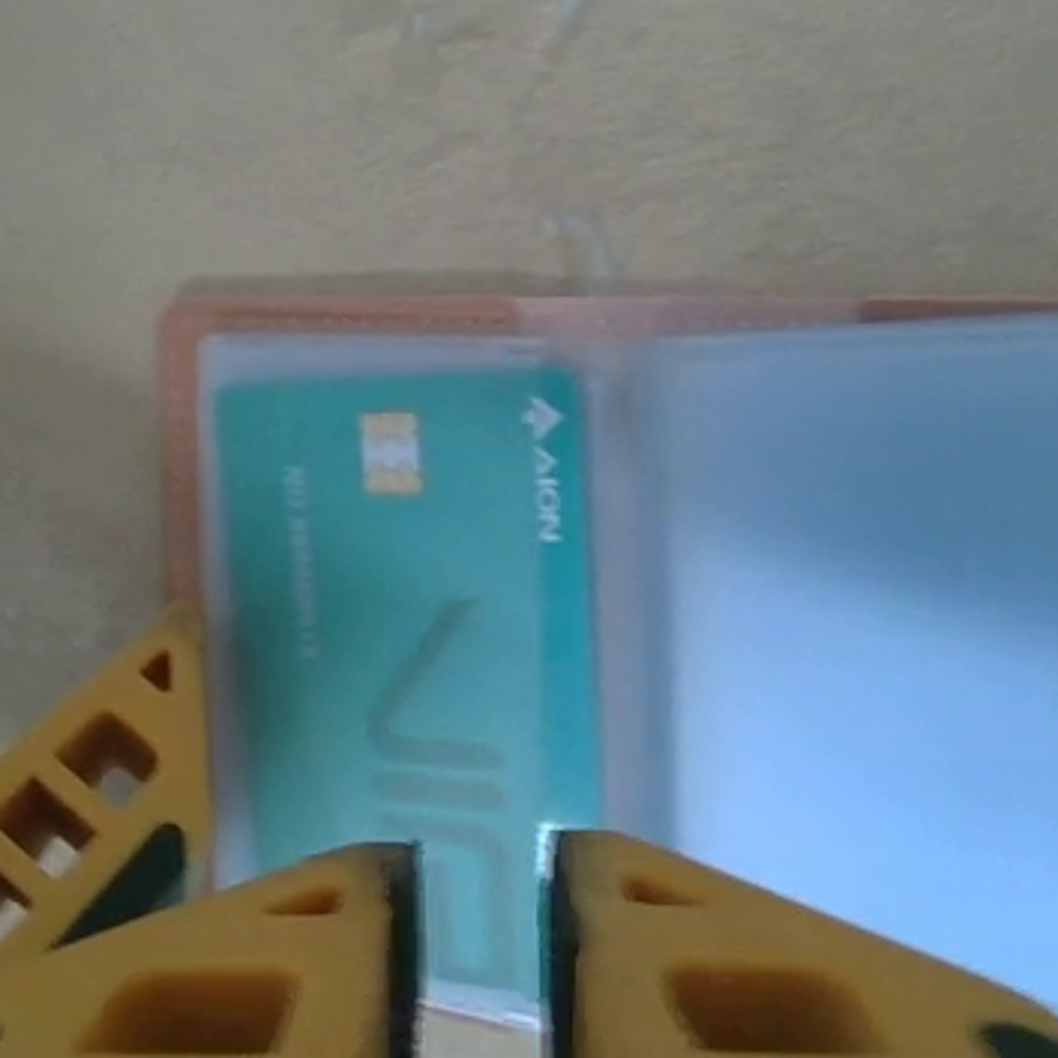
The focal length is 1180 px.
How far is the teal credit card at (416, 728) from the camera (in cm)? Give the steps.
Real size ≈ 8.5 cm
Edges: (397, 376), (430, 974)
Size in pixels = √((430 − 397)² + (974 − 376)²) = 599 px
Depth = focal length × real size / size in pixels = 1180 × 8.5 / 599 = 16.7 cm
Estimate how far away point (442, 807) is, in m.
0.16
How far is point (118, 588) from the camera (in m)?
0.19
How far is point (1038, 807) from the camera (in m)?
0.13
